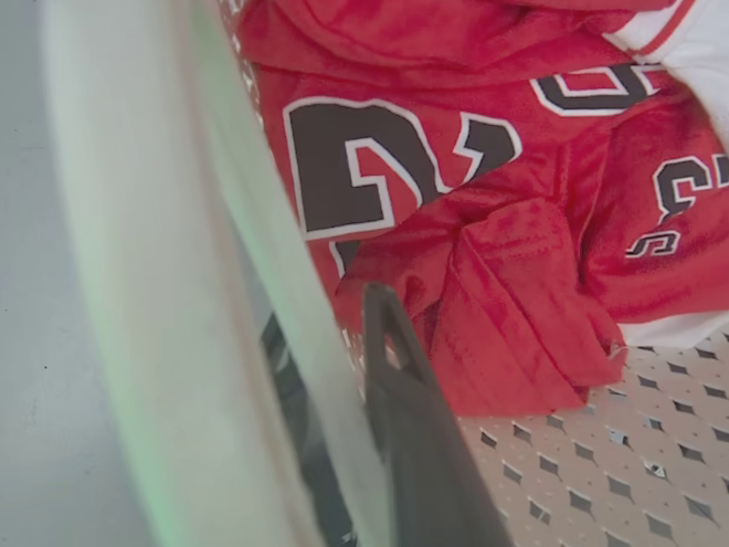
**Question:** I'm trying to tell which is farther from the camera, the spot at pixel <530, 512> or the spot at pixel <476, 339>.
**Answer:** The spot at pixel <476, 339>.

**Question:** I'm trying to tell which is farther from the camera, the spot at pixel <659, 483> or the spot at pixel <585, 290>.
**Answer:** The spot at pixel <585, 290>.

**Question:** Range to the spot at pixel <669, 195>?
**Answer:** About 18.5 centimetres.

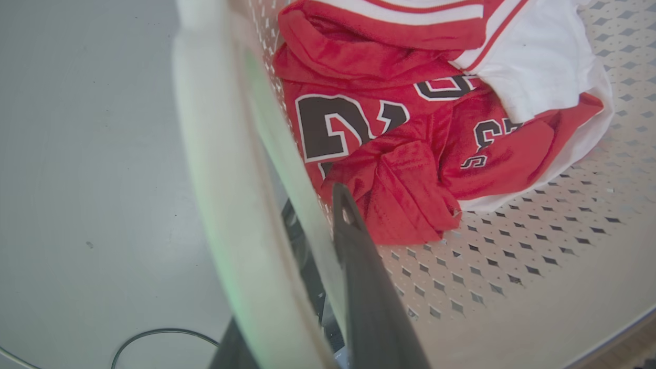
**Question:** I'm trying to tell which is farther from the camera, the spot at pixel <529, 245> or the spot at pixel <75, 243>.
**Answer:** The spot at pixel <75, 243>.

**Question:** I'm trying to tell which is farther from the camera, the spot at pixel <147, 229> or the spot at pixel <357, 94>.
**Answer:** The spot at pixel <147, 229>.

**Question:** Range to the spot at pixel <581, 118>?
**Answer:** About 19.2 centimetres.

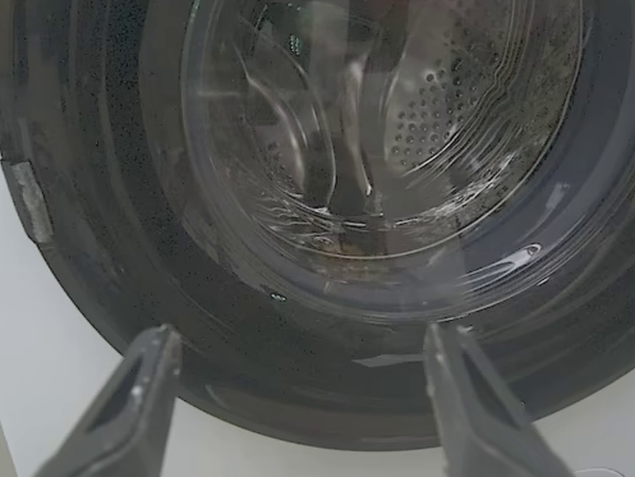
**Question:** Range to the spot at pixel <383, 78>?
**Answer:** About 43.5 centimetres.

